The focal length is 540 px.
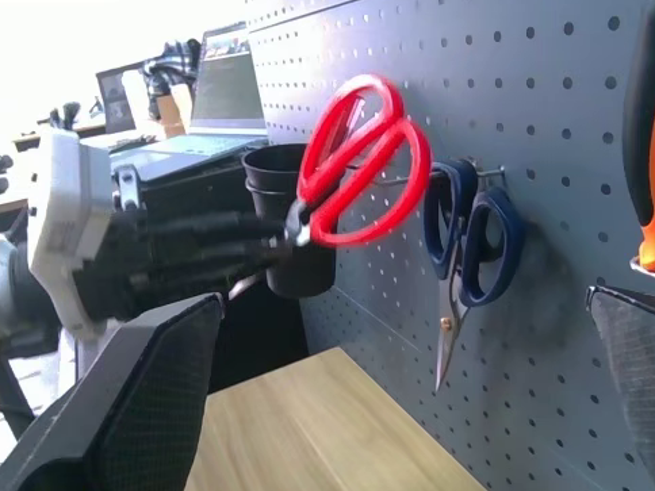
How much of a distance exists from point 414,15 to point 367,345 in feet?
1.155

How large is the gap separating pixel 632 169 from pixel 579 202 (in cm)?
8.0

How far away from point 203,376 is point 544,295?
9.53 inches

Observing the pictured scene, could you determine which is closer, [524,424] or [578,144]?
[578,144]

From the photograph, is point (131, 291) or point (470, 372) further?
point (470, 372)

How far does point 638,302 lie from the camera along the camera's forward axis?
87mm

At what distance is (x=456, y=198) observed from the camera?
11.80 inches

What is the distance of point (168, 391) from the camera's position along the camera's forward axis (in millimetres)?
79

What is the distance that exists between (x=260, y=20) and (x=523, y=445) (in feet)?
1.679

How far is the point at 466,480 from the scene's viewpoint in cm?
43.1

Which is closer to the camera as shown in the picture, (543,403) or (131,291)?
(131,291)

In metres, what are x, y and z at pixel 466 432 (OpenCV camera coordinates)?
(0.113, 0.152, 0.424)

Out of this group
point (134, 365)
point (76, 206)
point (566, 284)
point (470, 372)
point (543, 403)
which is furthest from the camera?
point (470, 372)

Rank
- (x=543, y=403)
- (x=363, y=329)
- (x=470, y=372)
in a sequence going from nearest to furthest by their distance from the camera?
(x=543, y=403) → (x=470, y=372) → (x=363, y=329)

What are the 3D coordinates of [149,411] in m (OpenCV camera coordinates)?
(-0.024, 0.023, 0.073)

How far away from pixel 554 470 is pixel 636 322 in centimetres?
29.1

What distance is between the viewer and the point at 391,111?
0.831 feet

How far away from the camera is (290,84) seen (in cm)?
58.1

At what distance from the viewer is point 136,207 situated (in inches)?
10.83

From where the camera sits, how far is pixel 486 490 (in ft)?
1.372

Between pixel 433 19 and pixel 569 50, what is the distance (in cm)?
10.6

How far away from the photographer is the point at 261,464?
0.495 m

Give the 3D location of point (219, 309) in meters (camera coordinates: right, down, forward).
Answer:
(-0.021, 0.013, 0.107)
